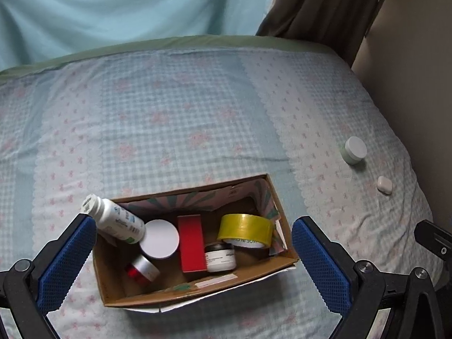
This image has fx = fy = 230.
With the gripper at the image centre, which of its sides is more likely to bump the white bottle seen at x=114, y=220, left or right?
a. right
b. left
b
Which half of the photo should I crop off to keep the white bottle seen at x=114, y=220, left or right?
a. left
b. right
b
